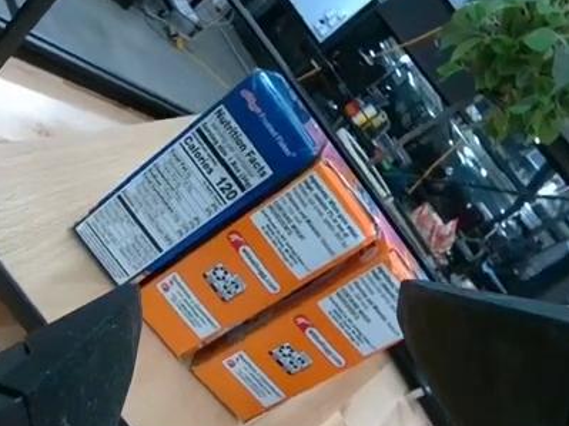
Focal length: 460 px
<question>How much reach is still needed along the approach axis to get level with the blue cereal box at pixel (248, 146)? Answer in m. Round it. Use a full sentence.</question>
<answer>In the pointing direction, the distance still to close between the jaws and the blue cereal box at pixel (248, 146) is 0.08 metres.</answer>
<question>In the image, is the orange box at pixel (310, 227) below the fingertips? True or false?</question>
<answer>False.</answer>
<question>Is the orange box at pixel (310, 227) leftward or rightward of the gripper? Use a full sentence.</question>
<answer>The lateral correction needed for the orange box at pixel (310, 227) is to the right.</answer>
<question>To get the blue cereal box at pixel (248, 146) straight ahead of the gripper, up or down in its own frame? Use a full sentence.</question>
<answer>To aim directly at the blue cereal box at pixel (248, 146), the end effector must shift, in its own frame, up.</answer>
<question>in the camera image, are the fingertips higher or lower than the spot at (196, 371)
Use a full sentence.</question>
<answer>The fingertips are higher in the camera image.</answer>
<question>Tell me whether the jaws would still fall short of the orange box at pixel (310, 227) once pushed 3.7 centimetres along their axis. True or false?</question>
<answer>true</answer>
